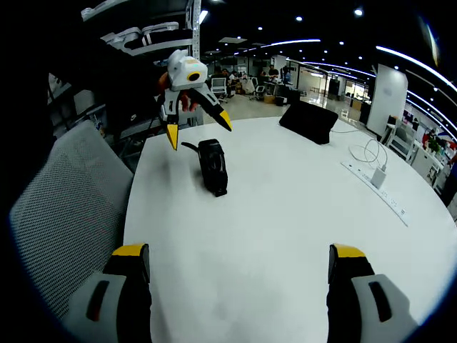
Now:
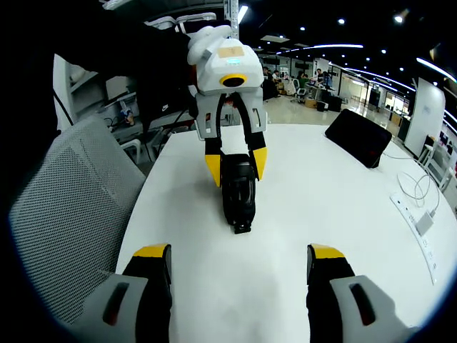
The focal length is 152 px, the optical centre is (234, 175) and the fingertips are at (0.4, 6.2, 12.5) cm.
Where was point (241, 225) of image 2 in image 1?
[219, 189]
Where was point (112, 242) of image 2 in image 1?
[109, 239]
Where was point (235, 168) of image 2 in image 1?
[208, 147]
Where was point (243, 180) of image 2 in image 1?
[215, 153]
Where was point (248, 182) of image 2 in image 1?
[219, 155]
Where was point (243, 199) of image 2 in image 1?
[218, 167]
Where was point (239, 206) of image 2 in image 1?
[216, 174]
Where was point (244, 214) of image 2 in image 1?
[220, 179]
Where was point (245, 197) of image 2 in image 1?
[218, 166]
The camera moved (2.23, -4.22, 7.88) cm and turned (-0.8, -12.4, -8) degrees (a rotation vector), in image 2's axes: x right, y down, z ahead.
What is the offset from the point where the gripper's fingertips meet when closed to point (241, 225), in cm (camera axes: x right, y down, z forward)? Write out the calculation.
In image 1: (219, 189)
Lens distortion: small
Corrected for the turn = (219, 189) rotated by (0.8, 12.4, 8) degrees = (250, 187)
Shift in y = 187 - 225 = -38 px
Pixels from centre = 187 - 175 = 12 px
Depth = (focal length · move down - pixels from centre · move ahead) / shift = (152 · (-4.22) - 12 · 7.88) / (-38) = (-641.44 - 94.56) / (-38) = -736 / (-38) = 19.4 cm
Right of the camera ≈ 0.9 cm
Down from the camera ≈ 6.6 cm
From the fingertips = (right, down, depth) - fingertips = (0.9, 6.6, 19.4) - (0.4, 6.2, 12.5) = (0.5, 0.4, 6.9) cm
Between the fingers? no
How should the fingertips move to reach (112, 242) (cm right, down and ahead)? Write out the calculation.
In image 1: (109, 239)
Lens distortion: too large to triangulate
Estimated depth ≈ 18.7 cm
Right of the camera ≈ -21.9 cm
Down from the camera ≈ 12.0 cm
From the fingertips = (right, down, depth) - fingertips = (-21.9, 12.0, 18.7) - (0.4, 6.2, 12.5) = (-22.3, 5.8, 6.2) cm
Between the fingers? no
